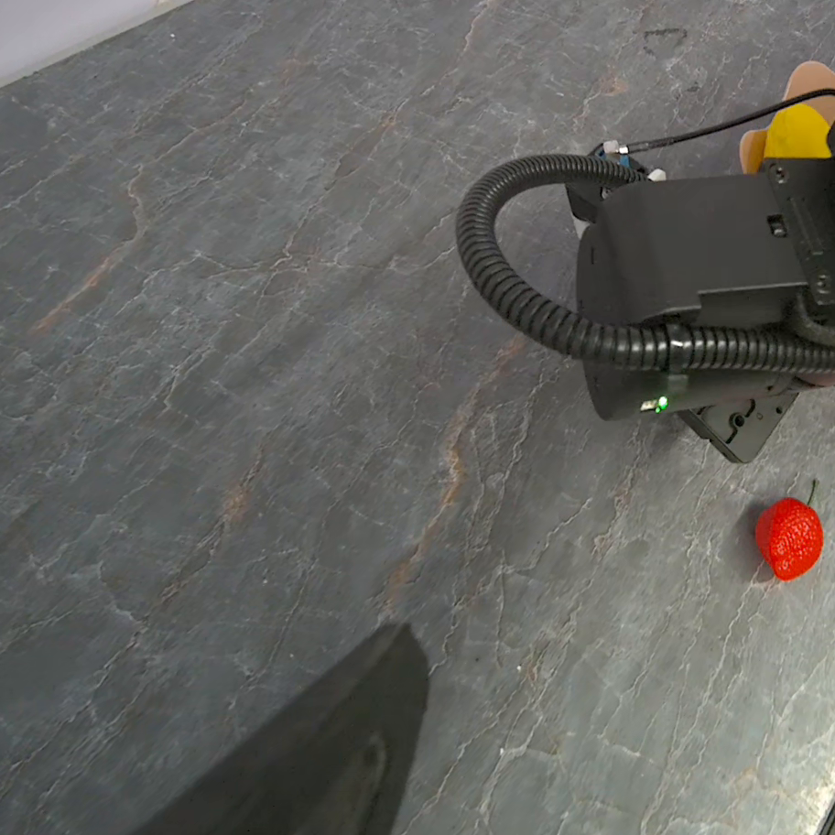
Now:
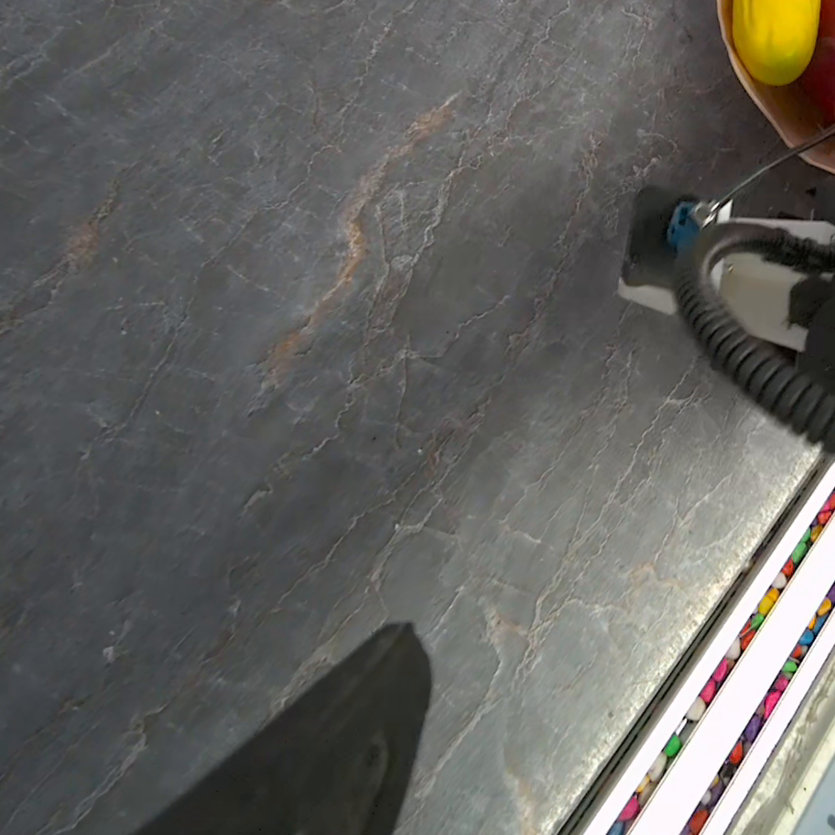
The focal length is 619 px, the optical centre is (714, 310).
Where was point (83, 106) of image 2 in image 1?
[239, 384]
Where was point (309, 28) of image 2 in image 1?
[411, 285]
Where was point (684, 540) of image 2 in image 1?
[785, 739]
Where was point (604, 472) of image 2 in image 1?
[696, 671]
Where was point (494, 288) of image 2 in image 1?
[578, 493]
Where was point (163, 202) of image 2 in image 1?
[298, 456]
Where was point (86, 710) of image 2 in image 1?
out of view
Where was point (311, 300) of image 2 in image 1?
[419, 528]
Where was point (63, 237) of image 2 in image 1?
[221, 500]
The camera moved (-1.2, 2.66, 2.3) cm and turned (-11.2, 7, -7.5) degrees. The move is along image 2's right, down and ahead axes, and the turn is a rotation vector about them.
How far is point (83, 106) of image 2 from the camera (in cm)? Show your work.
Match in image 1: (239, 384)
Lens distortion: small, but non-square pixels can throw off triangulation
Depth by eye ≈ 30.6 cm
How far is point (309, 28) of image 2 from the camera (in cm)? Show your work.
Match in image 1: (411, 285)
Lens distortion: small, but non-square pixels can throw off triangulation
Depth by eye ≈ 35.1 cm
